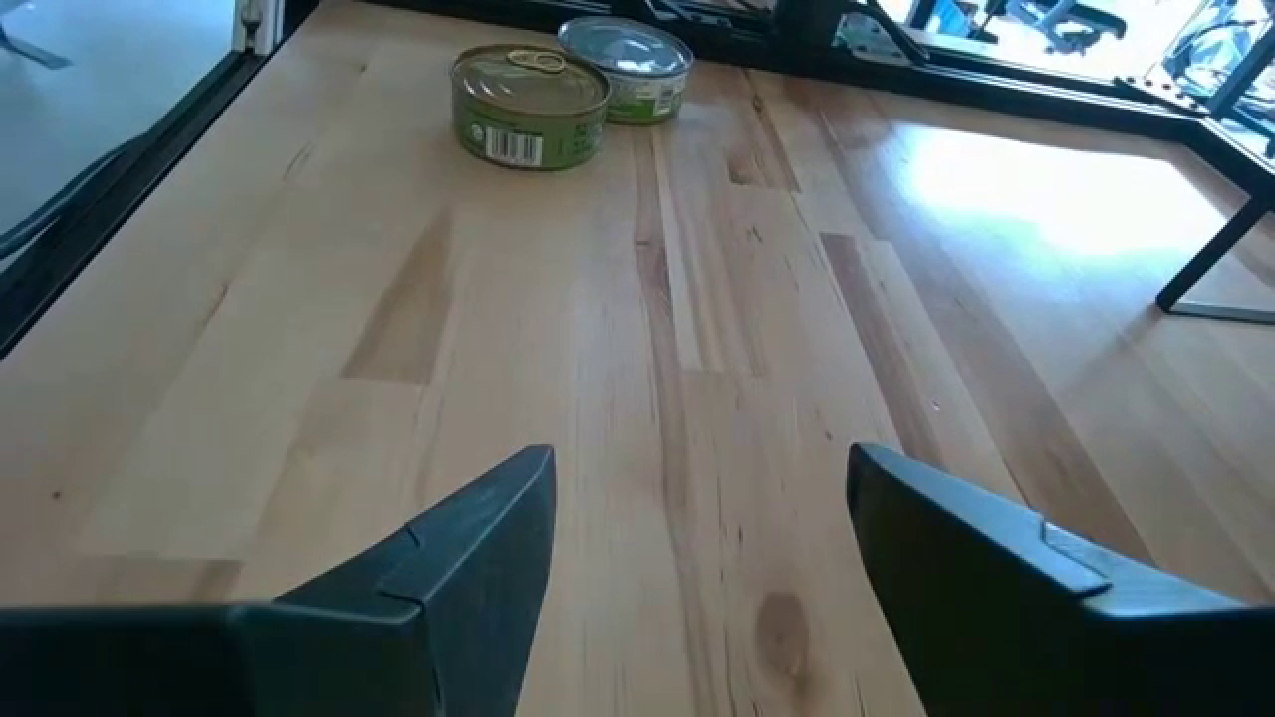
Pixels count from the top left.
The green-labelled tin at 528,92 measures 3 in across.
The image puts the green-labelled tin at 528,92 at a depth of 13 in.
